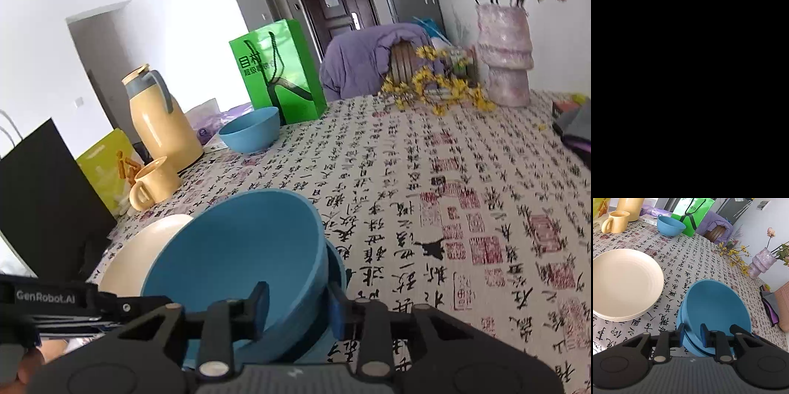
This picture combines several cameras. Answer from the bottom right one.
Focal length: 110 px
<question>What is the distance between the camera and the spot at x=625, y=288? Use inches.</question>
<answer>9.5 in</answer>
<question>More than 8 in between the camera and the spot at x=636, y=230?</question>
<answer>Yep</answer>
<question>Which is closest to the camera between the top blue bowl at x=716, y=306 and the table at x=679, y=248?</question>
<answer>The top blue bowl</answer>
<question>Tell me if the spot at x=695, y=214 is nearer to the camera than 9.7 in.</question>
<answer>Nope</answer>
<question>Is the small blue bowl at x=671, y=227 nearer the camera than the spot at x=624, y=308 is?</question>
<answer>Nope</answer>
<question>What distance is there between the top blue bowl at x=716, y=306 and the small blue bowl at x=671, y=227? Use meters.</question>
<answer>0.394 m</answer>
